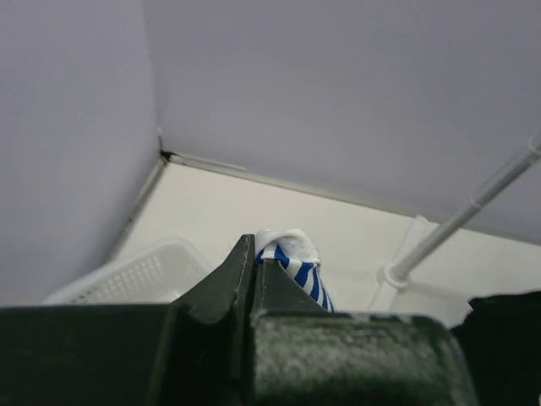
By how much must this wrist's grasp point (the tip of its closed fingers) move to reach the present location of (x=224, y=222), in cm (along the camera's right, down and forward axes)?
(-8.7, 1.6, 54.7)

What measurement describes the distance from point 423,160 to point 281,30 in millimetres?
396

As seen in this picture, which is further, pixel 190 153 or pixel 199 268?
pixel 190 153

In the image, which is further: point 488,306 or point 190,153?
point 190,153

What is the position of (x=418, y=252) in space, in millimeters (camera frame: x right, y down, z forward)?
(259, 79, 574)

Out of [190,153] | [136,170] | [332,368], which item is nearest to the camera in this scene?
[332,368]

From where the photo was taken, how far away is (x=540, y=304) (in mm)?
434

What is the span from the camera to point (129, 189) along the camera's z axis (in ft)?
2.267

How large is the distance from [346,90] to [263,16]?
0.195 metres

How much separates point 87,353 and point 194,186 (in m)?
0.739

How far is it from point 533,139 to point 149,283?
0.576 m

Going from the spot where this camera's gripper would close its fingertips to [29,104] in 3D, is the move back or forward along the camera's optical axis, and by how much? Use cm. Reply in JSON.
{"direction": "forward", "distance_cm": 22.3}

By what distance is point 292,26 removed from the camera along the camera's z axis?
1.807 ft

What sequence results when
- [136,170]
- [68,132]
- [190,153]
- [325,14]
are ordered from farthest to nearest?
[190,153] → [136,170] → [325,14] → [68,132]

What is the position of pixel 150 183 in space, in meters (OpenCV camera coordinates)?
(-0.267, -0.054, 0.753)

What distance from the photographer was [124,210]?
678 mm

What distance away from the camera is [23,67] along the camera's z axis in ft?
1.161

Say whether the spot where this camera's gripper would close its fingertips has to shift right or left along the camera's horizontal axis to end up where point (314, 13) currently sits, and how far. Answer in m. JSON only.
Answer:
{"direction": "right", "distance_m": 0.078}

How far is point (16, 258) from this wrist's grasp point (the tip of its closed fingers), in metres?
0.405

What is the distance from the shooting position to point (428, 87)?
1.926ft

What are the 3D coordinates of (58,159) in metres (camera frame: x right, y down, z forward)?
(-0.283, -0.064, 0.444)

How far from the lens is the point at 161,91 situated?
69.1 cm

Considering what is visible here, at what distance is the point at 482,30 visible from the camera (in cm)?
50.6

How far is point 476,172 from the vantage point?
2.321 ft

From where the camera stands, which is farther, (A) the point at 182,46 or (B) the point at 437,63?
(A) the point at 182,46

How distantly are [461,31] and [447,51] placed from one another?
0.106 ft

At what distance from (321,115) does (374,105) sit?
0.104m
